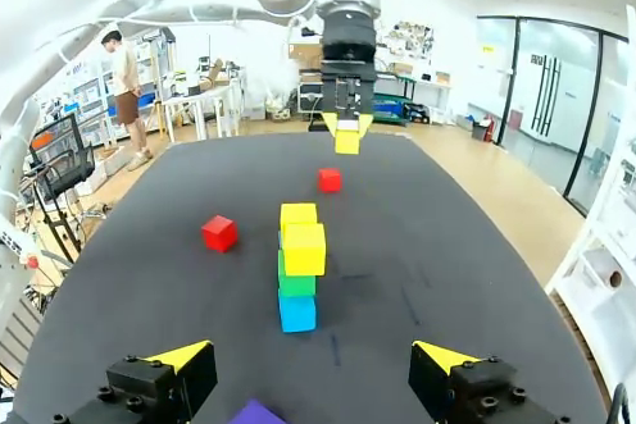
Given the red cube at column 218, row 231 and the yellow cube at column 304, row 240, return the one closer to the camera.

The yellow cube.

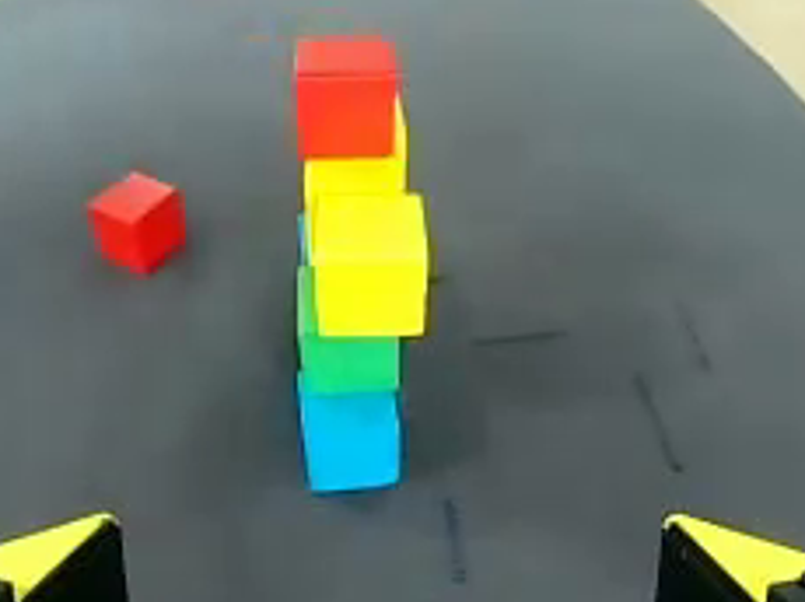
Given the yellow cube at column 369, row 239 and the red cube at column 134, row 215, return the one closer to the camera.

The yellow cube.

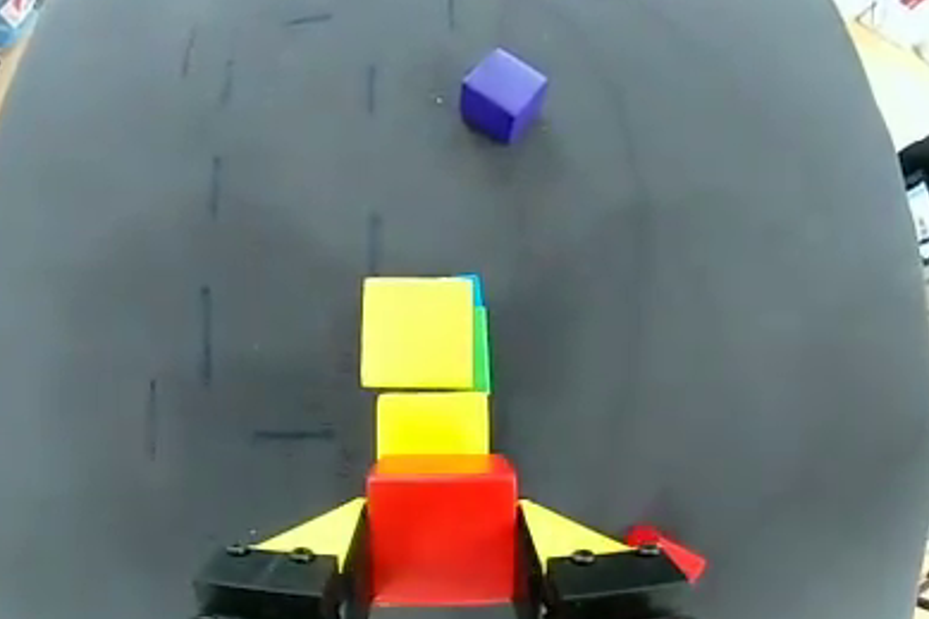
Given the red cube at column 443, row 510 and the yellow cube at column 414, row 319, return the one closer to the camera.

The red cube.

